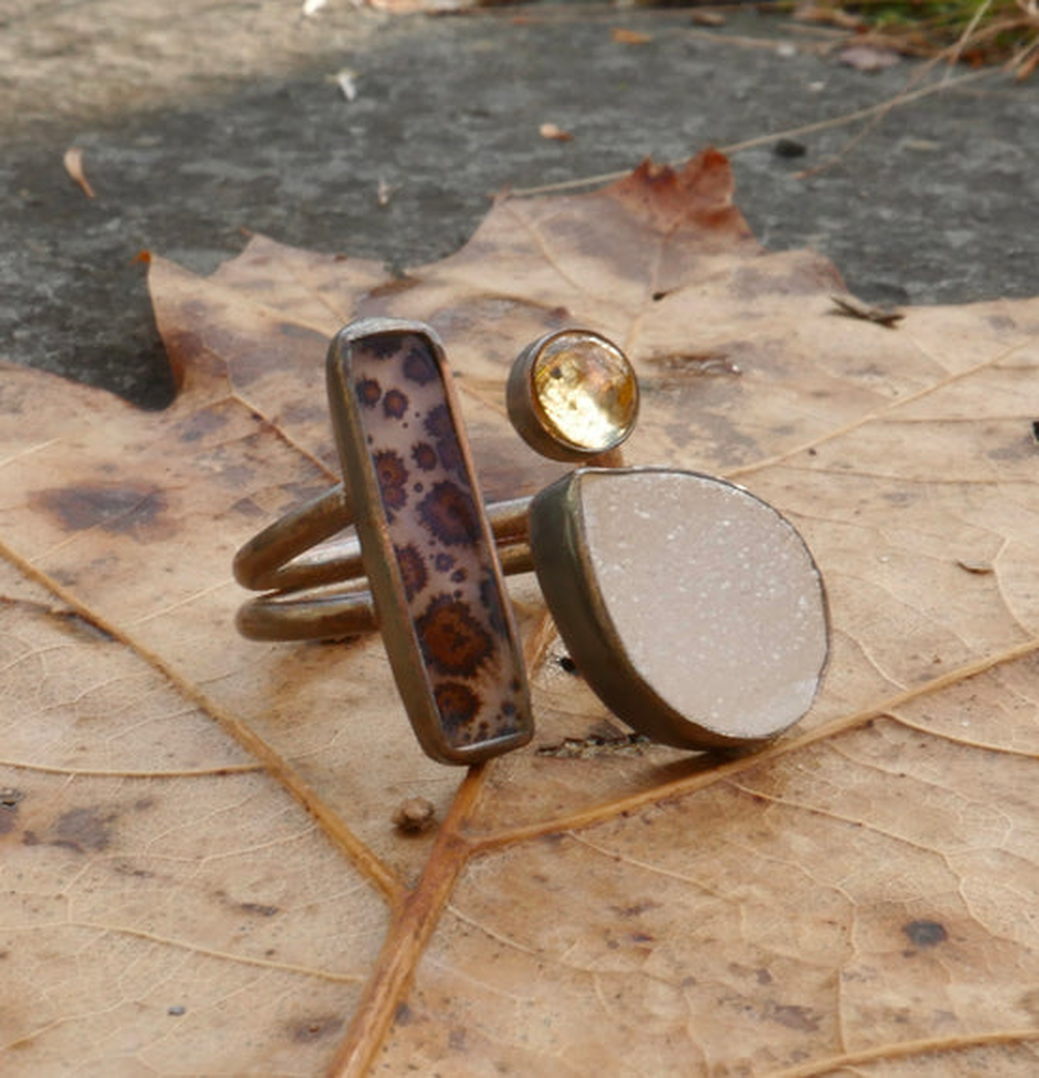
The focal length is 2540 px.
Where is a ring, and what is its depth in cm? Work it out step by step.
Pixel: (592, 552)
Opposite edges: (331, 489), (824, 642)
Apparent size = sqrt((824 - 331)**2 + (642 - 489)**2) = 516 px
True size ~ 2.6 cm
Depth = focal length * true size / apparent size = 2540 * 2.6 / 516 = 12.8 cm
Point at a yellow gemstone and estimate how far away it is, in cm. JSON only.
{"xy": [584, 391], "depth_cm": 13.8}
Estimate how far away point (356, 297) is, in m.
0.17
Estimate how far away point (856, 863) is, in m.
0.12
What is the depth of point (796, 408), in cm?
16.2
